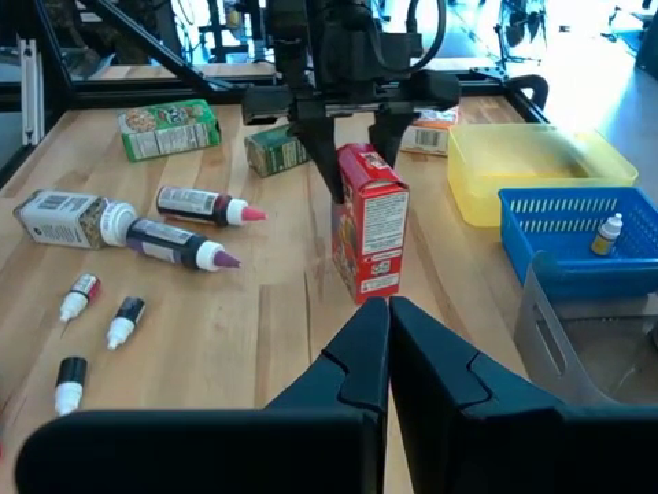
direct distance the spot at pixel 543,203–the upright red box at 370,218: 22 cm
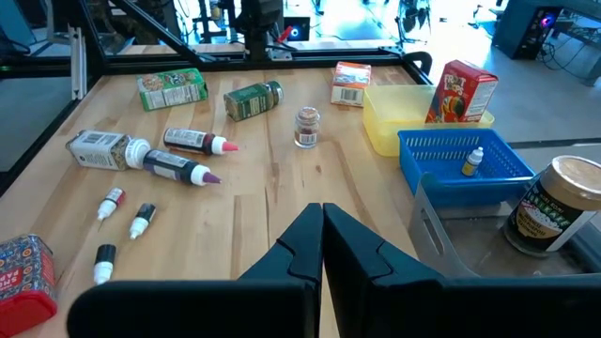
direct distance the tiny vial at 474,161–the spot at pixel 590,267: 17 cm
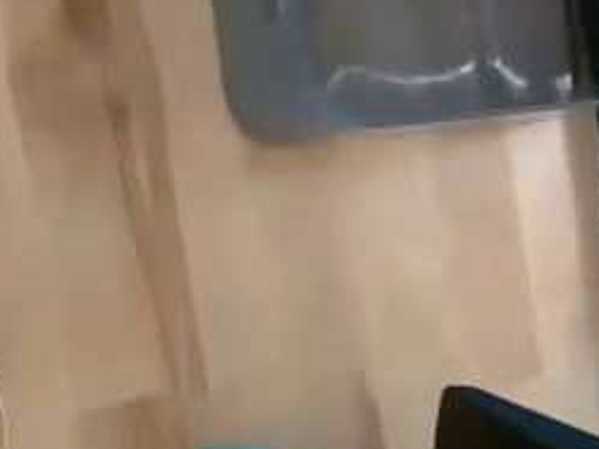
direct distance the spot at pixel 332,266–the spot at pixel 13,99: 15 cm
